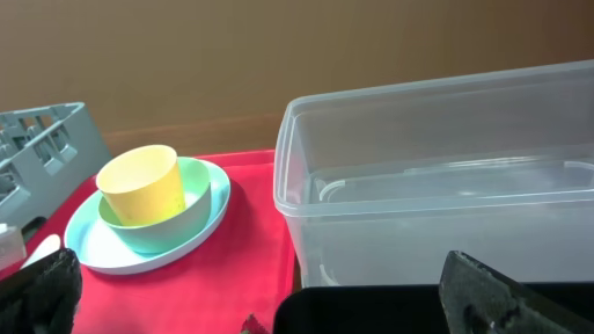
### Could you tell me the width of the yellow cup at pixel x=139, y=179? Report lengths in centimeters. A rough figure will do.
7

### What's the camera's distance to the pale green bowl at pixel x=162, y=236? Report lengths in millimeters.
346

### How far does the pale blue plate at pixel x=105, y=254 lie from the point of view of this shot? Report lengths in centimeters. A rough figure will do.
38

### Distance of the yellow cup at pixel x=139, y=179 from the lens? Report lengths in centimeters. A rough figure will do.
34

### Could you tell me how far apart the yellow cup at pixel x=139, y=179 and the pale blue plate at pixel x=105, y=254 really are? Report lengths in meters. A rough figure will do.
0.10

